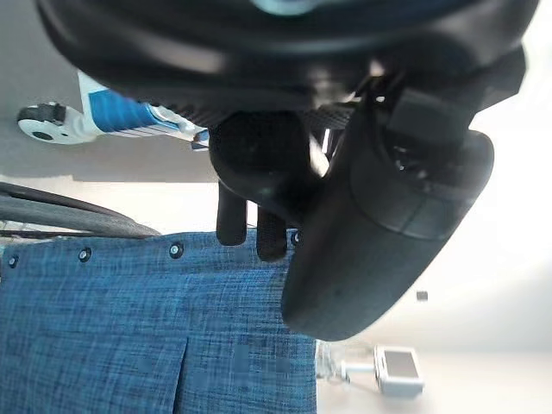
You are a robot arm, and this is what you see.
From where the camera stands, is the point at (259, 324) or the point at (247, 147) closer?
Options: the point at (247, 147) | the point at (259, 324)
Answer: the point at (247, 147)
Tell me which of the point at (387, 296) and the point at (199, 298) sits nearer to the lens.
Options: the point at (199, 298) | the point at (387, 296)
Answer: the point at (387, 296)
How much distance separates the camera from the point at (101, 76)?
Options: 0.4 in | 0.6 in | 1.1 in | 1.9 in
Answer: 1.9 in
How far does the camera sit from the point at (293, 255)?
Options: 6.0 in | 3.2 in
Answer: 3.2 in
In this picture, how far from the camera is the point at (245, 384)?
Options: 7.4 in | 11.6 in
Answer: 7.4 in
The point at (247, 147) and the point at (245, 384): distance?
Options: 3.6 in | 7.3 in | 29.9 in | 14.8 in
Answer: 7.3 in
